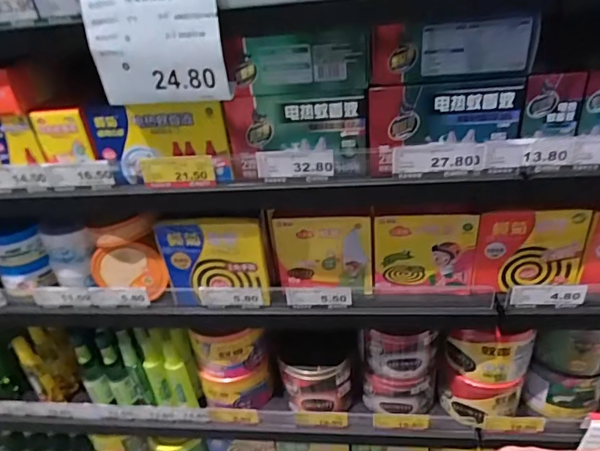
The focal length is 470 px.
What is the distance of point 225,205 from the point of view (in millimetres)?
592

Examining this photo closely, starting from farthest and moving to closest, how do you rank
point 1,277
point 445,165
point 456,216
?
point 1,277, point 456,216, point 445,165

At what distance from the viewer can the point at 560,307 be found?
0.628 m

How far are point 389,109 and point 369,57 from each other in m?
0.066

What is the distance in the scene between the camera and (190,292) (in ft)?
2.259

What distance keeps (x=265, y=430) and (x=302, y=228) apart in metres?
0.417

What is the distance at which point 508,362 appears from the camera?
0.713 metres

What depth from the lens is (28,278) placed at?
75.0 centimetres

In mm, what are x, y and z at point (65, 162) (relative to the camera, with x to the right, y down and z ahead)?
(-294, -79, 591)

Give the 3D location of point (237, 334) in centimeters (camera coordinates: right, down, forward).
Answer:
(-10.2, 17.9, 77.1)

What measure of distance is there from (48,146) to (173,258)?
0.211 metres

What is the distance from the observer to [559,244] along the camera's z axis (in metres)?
0.617

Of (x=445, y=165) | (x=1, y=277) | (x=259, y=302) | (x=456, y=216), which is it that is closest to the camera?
(x=445, y=165)

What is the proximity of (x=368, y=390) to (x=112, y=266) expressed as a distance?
1.538 feet

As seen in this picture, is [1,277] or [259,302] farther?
[1,277]

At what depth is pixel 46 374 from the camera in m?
0.888

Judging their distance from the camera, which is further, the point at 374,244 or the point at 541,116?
the point at 374,244

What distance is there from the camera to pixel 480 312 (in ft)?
2.116

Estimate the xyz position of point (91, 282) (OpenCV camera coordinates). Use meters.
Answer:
(-0.319, 0.088, 0.721)

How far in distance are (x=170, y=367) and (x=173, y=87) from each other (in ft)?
1.646

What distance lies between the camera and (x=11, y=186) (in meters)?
0.616

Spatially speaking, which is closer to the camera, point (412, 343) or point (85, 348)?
point (412, 343)

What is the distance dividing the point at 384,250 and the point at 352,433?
0.367 m
